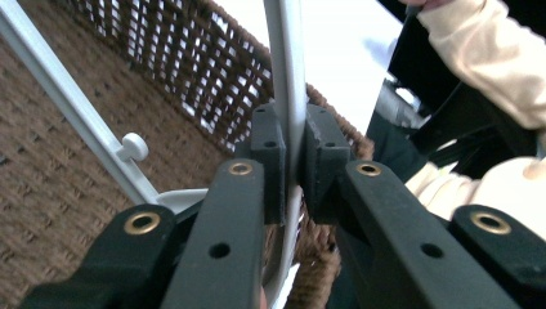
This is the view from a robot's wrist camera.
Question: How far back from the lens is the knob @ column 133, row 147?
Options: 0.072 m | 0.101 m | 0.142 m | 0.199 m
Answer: 0.142 m

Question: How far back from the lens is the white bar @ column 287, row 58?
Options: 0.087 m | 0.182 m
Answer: 0.087 m

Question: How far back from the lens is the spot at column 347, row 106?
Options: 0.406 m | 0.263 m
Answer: 0.406 m

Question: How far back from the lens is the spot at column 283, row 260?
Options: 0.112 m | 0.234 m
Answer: 0.112 m

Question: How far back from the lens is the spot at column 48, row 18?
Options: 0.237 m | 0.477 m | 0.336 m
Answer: 0.237 m

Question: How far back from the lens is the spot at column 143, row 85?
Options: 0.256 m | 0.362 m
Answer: 0.256 m

